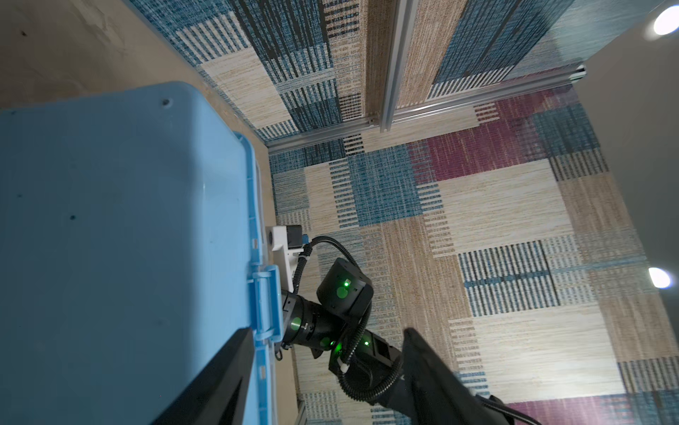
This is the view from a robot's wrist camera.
[request] Estimate depth: the surface at (190, 319). Reply in plain English.
[reply] Close to 0.114 m.
[request] how far is it the surface at (154, 102) to the surface at (117, 297)
Reply in plain English.
[reply] Straight line: 0.099 m.
[request] I need the actual distance from the surface at (317, 266) to the surface at (422, 140), not the on-screen one. Reply in plain English.
[reply] Around 0.495 m, point to point.
